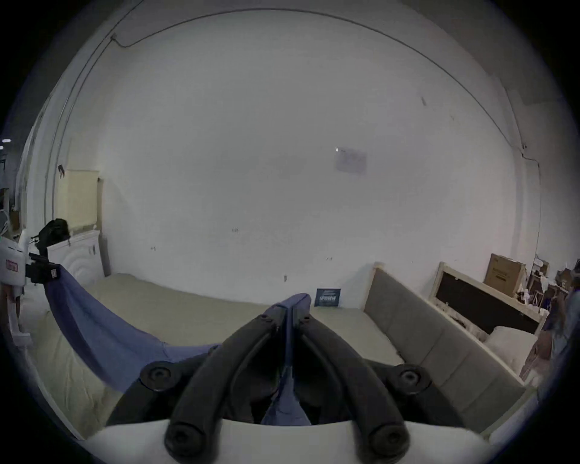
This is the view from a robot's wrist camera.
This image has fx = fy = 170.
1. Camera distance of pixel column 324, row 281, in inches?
44.0
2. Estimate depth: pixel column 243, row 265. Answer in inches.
41.5
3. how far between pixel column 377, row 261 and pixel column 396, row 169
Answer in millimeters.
676
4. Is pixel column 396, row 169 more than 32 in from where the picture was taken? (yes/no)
yes
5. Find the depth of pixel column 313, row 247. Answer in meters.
1.073
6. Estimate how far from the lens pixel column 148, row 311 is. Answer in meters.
0.692
